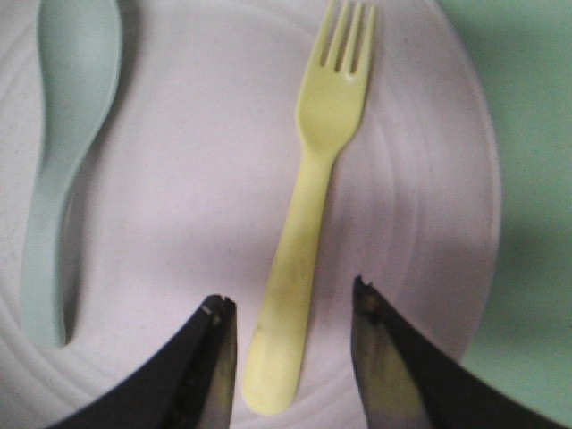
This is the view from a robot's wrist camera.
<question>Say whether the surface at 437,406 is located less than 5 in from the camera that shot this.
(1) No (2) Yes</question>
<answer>(2)</answer>
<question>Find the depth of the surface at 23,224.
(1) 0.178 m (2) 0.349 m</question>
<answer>(1)</answer>
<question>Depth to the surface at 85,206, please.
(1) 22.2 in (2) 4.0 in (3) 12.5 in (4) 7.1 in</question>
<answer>(4)</answer>
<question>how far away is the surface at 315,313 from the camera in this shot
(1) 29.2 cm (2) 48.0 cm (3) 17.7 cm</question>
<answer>(3)</answer>
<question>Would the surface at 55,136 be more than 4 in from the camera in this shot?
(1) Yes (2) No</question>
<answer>(1)</answer>
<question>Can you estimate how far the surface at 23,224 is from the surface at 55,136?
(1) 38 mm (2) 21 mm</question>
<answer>(1)</answer>
